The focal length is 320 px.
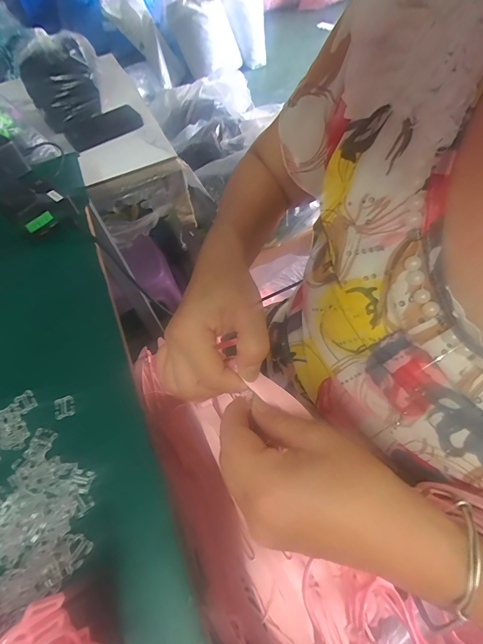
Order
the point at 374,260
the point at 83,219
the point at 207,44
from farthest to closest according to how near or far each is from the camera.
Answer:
the point at 207,44
the point at 83,219
the point at 374,260

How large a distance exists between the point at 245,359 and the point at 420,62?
196mm

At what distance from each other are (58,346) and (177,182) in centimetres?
42.7

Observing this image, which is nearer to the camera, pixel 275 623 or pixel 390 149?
pixel 390 149

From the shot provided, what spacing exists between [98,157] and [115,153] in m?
0.046

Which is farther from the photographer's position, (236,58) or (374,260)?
(236,58)

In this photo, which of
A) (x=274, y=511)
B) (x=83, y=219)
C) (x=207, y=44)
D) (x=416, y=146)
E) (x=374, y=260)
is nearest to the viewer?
(x=274, y=511)

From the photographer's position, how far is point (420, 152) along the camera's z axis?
18.1 centimetres

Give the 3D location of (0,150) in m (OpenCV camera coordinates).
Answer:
(-0.348, -0.248, 0.458)

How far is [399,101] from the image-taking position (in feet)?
0.603

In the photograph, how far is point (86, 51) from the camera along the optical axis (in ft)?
2.084

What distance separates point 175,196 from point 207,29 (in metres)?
1.975

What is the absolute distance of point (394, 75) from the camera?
183 mm

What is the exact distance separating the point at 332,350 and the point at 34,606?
25.7 cm

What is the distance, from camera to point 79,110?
0.680 metres

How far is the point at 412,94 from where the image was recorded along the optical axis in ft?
0.585

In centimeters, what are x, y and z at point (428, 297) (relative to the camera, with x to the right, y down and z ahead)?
(12.0, -1.5, 20.2)

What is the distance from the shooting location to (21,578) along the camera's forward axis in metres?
0.224

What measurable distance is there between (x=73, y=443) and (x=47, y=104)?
0.722 m

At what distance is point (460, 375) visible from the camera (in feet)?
0.642

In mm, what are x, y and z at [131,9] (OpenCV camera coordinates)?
(-677, -1913, 1940)

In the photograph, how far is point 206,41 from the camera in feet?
6.414

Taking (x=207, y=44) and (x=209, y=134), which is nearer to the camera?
(x=209, y=134)
